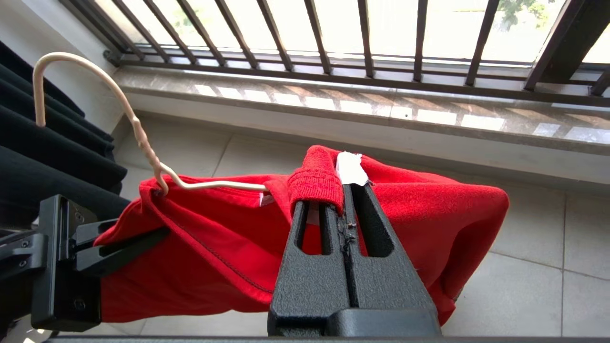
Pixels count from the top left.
1. Identify the one closer to the camera: pixel x=376, y=153 or pixel x=501, y=65. Tell me briefly.
Pixel x=501, y=65 is in front.
2. Which has more distance from the camera: pixel x=32, y=148 or pixel x=131, y=329? Tell me briefly.
Pixel x=131, y=329 is the farther one.
3. How far from the camera would you say pixel x=371, y=152 is? Tell me briefly.
About 1129 mm from the camera.
4. Is pixel x=141, y=327 more than 2000 mm from where the picture was taken? True or false?
False.
5. How far is pixel x=501, y=65 located from pixel x=376, y=153? Tell me briefly.
About 472 mm.
6. Q: distance between pixel x=141, y=327 and pixel x=131, y=329? Tell me briefly.
About 39 mm.
